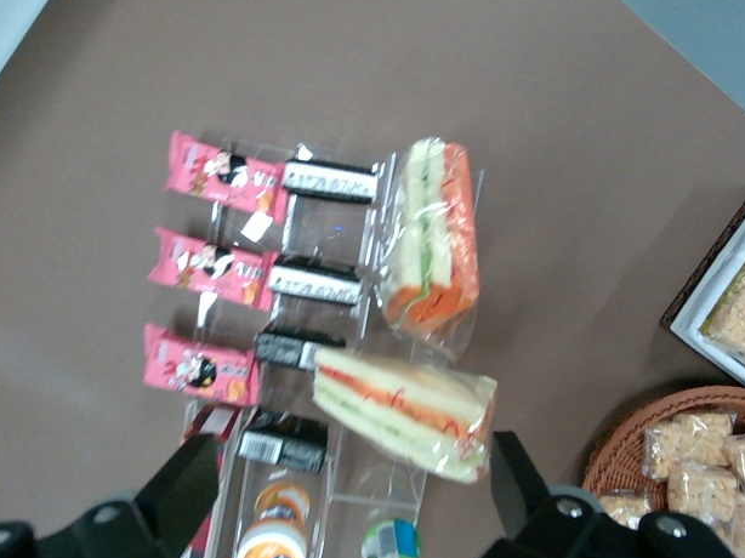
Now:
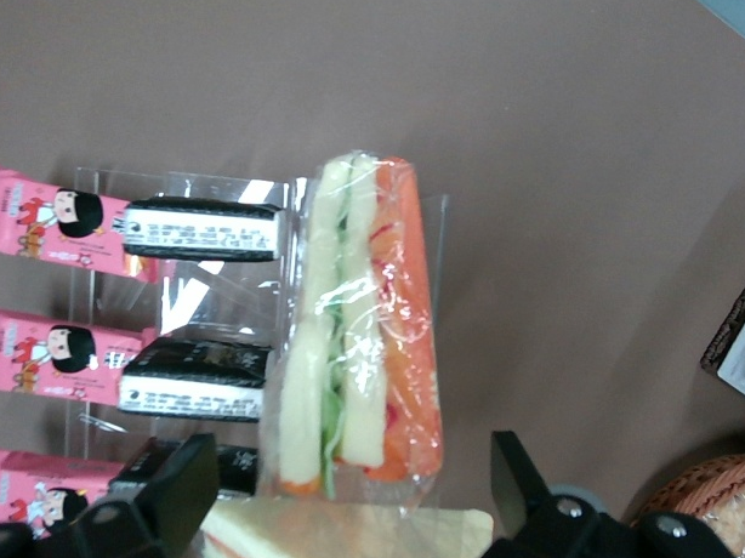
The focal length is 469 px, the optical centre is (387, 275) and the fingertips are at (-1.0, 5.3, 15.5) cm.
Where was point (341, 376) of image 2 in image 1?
[430, 248]
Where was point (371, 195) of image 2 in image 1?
[442, 163]
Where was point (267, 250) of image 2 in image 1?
[368, 196]
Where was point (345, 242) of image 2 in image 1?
[427, 187]
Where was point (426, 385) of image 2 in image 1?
[473, 263]
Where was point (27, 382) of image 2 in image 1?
[185, 281]
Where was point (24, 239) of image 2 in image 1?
[194, 183]
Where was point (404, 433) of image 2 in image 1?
[460, 279]
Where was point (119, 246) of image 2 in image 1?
[256, 192]
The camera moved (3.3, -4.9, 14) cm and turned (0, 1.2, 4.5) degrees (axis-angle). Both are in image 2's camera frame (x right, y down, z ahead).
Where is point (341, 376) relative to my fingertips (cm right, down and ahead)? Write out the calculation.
In image 1: (430, 248)
Lens distortion: small
With the camera's turn undone = (430, 248) rotated by (0, -1.2, -4.5) degrees = (418, 245)
Parallax in y = 245 - 376 = -131 px
Pixels from centre = 245 - 275 = -30 px
Depth = (focal length · move down - pixels from centre · move ahead) / parallax = (469 · (-4.9) - (-30) · 14) / (-131) = (-2298.1 - (-420)) / (-131) = -1878.1 / (-131) = 14.3 cm
Right of the camera = (x - centre x) · depth / focal length = (341 - 387) · 14.3 / 469 = -1.4 cm
Down from the camera = (y - centre y) · depth / focal length = (376 - 275) · 14.3 / 469 = 3.1 cm
From the fingertips = (right, down, depth) - fingertips = (-1.4, 3.1, 14.3) - (-1.0, 5.3, 15.5) = (-0.4, -2.2, -1.2) cm
Between the fingers? no
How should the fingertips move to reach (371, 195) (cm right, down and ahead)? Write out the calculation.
In image 1: (442, 163)
Lens distortion: small
With the camera's turn undone = (442, 163) rotated by (0, -1.2, -4.5) degrees = (423, 160)
Parallax in x = 423 - 371 = 52 px
Pixels from centre = 423 - 387 = 36 px
Depth = (focal length · move right - pixels from centre · move ahead) / parallax = (469 · 3.3 - 36 · 14) / 52 = (1547.7 - 504) / 52 = 1043.7 / 52 = 20.1 cm
Right of the camera = (x - centre x) · depth / focal length = (371 - 387) · 20.1 / 469 = -0.7 cm
Down from the camera = (y - centre y) · depth / focal length = (195 - 275) · 20.1 / 469 = -3.4 cm
From the fingertips = (right, down, depth) - fingertips = (-0.7, -3.4, 20.1) - (-1.0, 5.3, 15.5) = (0.3, -8.7, 4.6) cm
Between the fingers? no
